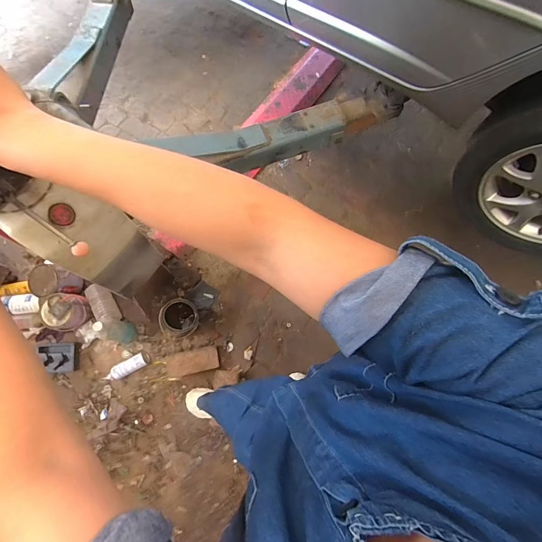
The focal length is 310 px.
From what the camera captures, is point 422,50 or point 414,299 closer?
point 414,299

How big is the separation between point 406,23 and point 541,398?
3.706ft

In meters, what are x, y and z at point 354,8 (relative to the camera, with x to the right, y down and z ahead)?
(0.283, -0.890, 1.049)

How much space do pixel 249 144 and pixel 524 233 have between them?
92.5 cm

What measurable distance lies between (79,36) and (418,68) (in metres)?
1.084

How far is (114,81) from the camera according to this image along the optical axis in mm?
1968

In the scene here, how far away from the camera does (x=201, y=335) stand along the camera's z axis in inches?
58.84

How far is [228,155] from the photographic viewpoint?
92.9cm

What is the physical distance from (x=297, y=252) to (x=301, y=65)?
6.817 ft

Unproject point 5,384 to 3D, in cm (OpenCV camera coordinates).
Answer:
(-20.2, 8.6, 23.6)

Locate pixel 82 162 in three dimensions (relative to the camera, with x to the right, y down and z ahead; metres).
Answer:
(-0.149, -0.086, 0.244)

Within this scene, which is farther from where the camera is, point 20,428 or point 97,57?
point 97,57

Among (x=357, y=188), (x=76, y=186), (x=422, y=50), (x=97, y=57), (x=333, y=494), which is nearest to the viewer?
(x=333, y=494)

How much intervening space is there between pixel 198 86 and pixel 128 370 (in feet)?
5.534

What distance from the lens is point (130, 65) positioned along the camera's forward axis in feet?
6.638

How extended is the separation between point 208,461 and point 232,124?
5.869ft

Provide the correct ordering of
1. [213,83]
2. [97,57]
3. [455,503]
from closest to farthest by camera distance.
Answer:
[455,503] → [97,57] → [213,83]

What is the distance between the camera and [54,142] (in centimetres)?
24.3

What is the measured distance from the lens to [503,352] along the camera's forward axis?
181mm

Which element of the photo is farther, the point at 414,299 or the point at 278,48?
the point at 278,48

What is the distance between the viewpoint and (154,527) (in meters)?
0.223

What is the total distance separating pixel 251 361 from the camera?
58.08 inches

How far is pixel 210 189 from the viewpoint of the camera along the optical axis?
24.0 centimetres
